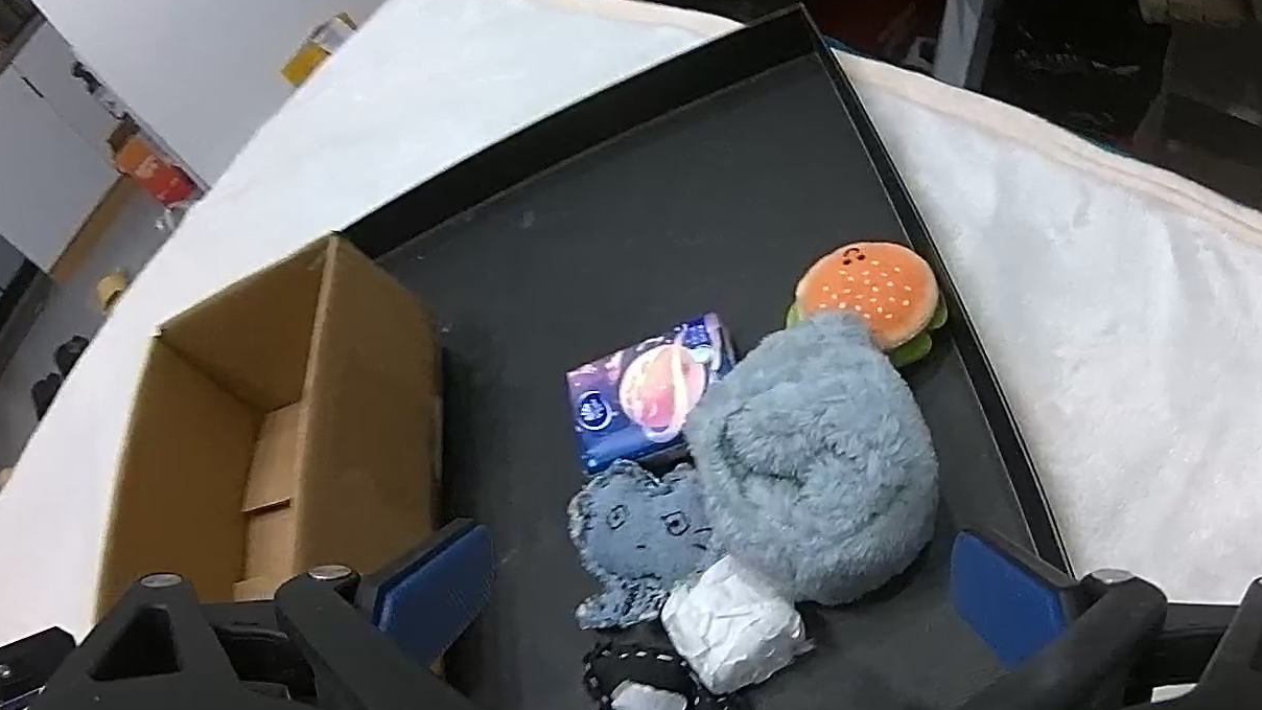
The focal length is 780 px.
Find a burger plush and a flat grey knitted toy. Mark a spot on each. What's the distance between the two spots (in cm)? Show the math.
Burger plush: at (870, 295), depth ≈ 28.5 cm
Flat grey knitted toy: at (643, 543), depth ≈ 28.1 cm
Difference across the image ≈ 12.5 cm
Depth difference = 28.5 - 28.1 = 0.4 cm
Straight-line distance = √(difference across the image² + depth difference²) = √(12.5² + 0.4²) = 12.5 cm
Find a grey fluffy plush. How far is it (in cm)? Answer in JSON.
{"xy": [813, 468], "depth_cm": 23.0}
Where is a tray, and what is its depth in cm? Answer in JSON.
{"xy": [648, 207], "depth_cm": 39.0}
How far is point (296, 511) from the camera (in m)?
0.24
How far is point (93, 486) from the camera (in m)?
0.50
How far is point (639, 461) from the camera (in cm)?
30.5
